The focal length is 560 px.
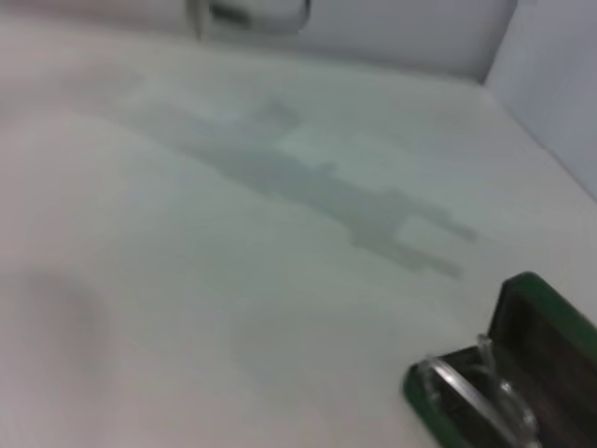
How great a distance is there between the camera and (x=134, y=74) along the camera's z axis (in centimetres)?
60.4

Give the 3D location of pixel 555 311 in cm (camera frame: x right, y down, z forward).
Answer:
(13.1, 4.5, 29.8)

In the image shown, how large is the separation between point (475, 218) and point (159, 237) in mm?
278

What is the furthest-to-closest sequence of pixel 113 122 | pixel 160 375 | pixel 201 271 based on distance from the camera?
pixel 113 122 > pixel 201 271 > pixel 160 375

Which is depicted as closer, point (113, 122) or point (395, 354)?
point (395, 354)

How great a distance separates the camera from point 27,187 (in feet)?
1.346

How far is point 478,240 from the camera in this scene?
0.479 metres

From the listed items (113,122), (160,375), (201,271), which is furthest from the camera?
(113,122)

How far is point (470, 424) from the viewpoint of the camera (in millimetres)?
295

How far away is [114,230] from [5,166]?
0.108 metres

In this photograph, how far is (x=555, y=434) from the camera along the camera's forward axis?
30.1cm

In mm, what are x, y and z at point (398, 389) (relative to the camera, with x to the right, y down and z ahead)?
(54, 94, 324)

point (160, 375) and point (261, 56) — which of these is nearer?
point (160, 375)

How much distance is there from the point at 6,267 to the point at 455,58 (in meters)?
0.629

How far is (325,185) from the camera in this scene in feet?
1.641

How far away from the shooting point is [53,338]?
30.7 centimetres

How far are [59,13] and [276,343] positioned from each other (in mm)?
507

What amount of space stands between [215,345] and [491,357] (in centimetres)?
16.1

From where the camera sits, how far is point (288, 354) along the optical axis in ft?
1.076

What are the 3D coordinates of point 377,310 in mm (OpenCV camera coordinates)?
(48, 57, 376)

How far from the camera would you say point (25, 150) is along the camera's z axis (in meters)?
0.447

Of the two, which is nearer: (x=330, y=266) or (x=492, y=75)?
(x=330, y=266)

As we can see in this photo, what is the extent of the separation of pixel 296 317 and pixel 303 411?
0.069m
